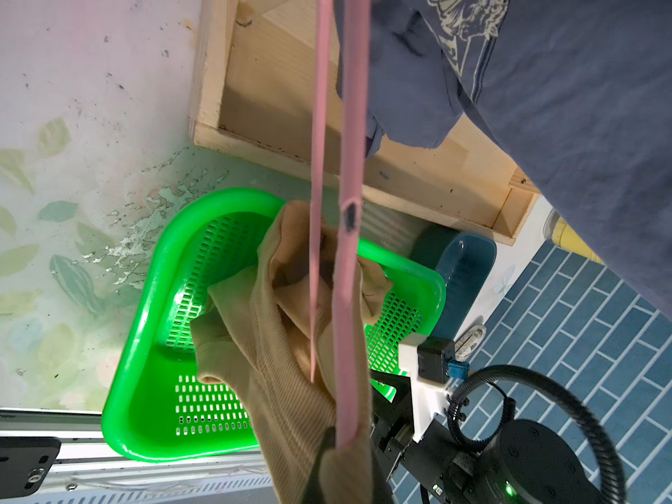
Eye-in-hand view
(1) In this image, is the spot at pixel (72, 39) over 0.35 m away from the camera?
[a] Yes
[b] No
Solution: b
